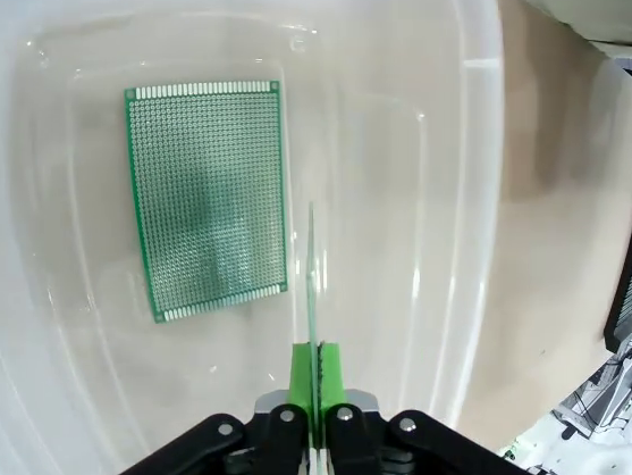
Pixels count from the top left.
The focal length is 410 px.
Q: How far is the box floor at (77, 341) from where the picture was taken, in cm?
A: 18.7cm or so.
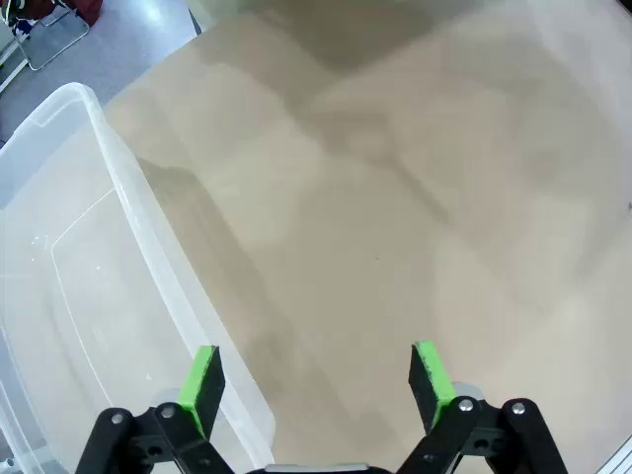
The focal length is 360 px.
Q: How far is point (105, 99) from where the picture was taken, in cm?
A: 137.1cm or so.
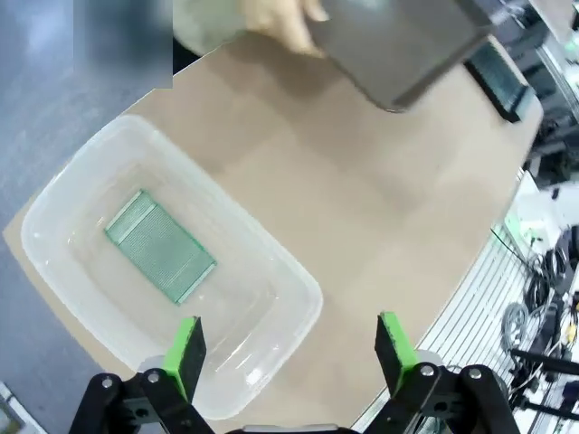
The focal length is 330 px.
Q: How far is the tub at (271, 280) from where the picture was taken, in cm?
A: 44.9cm or so.
